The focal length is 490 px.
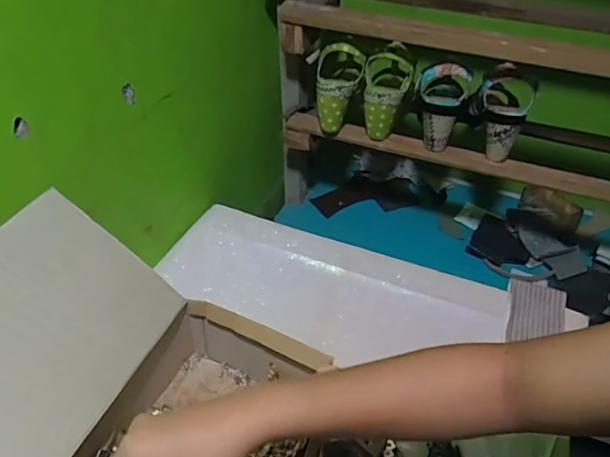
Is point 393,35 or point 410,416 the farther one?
point 393,35

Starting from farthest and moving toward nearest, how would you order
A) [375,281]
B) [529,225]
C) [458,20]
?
[529,225] > [458,20] > [375,281]

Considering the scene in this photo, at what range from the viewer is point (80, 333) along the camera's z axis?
518 mm

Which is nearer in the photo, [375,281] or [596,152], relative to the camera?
[375,281]

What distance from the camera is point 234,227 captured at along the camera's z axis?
82.5cm

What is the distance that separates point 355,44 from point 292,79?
0.566ft

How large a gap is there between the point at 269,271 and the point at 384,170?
55.0 cm

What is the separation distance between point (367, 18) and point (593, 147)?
0.497 meters

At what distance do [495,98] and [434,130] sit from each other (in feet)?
0.741

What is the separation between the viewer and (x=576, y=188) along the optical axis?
30.26 inches

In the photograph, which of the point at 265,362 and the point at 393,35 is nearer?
the point at 265,362

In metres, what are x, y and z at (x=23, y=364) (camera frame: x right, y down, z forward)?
(-0.264, 0.128, 0.478)

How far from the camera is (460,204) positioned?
112.6 centimetres

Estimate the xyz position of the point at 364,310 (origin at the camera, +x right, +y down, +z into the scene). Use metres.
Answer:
(0.086, 0.119, 0.712)

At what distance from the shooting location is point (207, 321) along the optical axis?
23.55 inches

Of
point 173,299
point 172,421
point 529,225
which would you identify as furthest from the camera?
point 529,225

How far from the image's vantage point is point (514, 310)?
2.306ft

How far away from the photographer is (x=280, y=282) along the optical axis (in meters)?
0.746

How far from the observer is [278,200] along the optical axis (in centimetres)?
114.0

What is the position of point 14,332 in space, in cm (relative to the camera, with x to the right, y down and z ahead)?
(-27.6, 9.9, 48.5)

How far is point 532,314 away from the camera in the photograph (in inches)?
27.39

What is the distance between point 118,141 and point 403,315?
1.490ft

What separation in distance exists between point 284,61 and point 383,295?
0.460m
